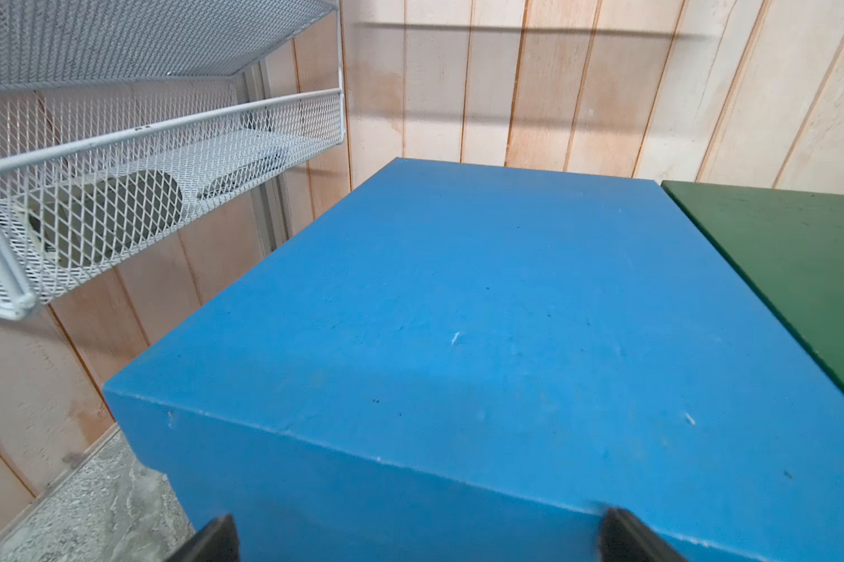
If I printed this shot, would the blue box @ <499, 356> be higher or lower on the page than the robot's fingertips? In the shot, the blue box @ <499, 356> appears higher than the robot's fingertips.
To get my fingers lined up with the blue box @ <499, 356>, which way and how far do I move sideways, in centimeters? Looks like 2.9 cm to the right.
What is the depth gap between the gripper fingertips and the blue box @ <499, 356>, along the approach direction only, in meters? The blue box @ <499, 356> is 0.056 m ahead.
